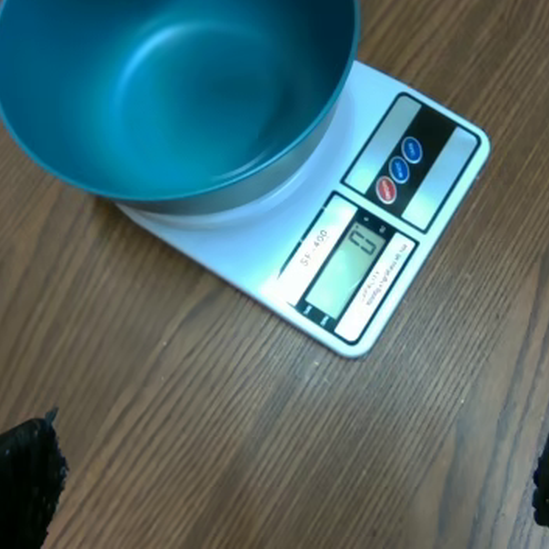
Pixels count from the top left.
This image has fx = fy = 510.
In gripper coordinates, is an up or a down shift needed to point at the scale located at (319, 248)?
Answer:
Shift down.
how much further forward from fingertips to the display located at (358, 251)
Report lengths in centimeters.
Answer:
Roughly 18.2 centimeters ahead of the tips.
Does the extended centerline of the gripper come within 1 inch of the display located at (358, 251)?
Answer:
no
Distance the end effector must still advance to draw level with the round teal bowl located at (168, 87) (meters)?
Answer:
0.235 meters.
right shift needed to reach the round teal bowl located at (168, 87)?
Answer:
no
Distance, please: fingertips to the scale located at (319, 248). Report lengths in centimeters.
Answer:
Estimated at 18.7 centimeters.
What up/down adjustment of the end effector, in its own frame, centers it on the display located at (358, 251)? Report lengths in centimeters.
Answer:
Move 4.0 centimeters down.
